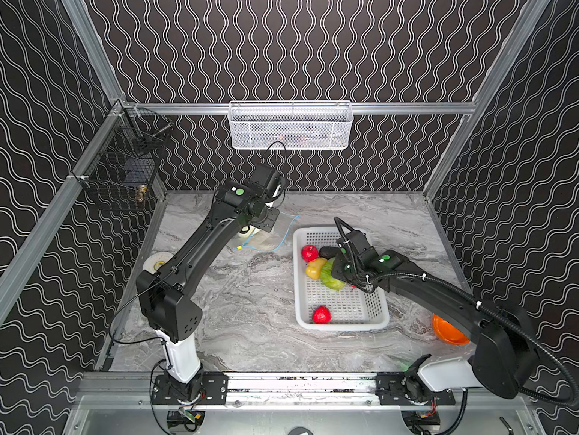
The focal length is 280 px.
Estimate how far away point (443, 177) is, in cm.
116.4
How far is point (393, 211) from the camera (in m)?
1.169
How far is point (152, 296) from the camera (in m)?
0.505
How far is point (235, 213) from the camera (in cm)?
52.7
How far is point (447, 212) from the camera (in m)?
1.140
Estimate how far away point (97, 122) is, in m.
0.843
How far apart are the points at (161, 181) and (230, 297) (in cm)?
62.9
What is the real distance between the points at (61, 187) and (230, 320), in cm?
58.2
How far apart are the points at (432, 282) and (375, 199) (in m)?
0.724
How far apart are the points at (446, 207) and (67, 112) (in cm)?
131.8
